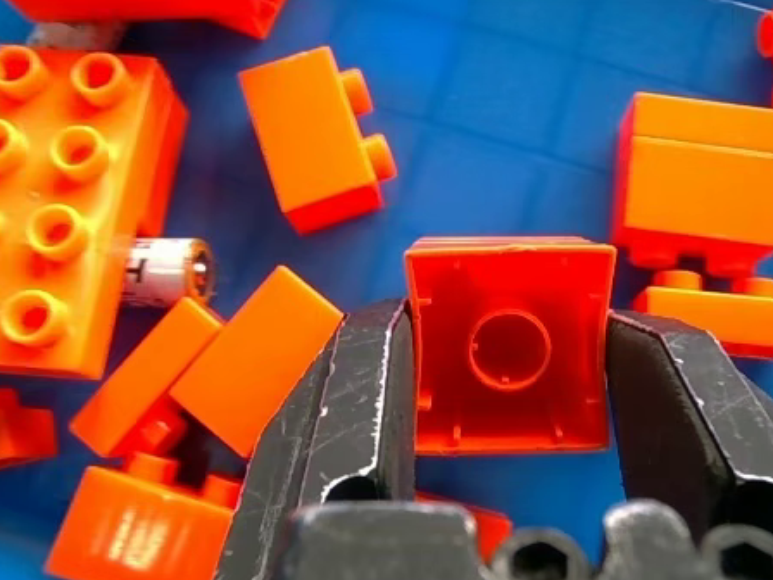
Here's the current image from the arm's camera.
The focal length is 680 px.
[request] the depth at the battery seen at x=169, y=270, in cm? No need to be exact.
[reply] 12 centimeters
[request] Compute the depth of the orange brick seen at x=254, y=363 in camera coordinates. [cm] No need to be exact.
[reply] 12 centimeters
[request] Estimate the distance that separates the orange brick seen at x=254, y=363 and the battery seen at x=169, y=270. [cm] No need to be exact.
[reply] 2 centimeters
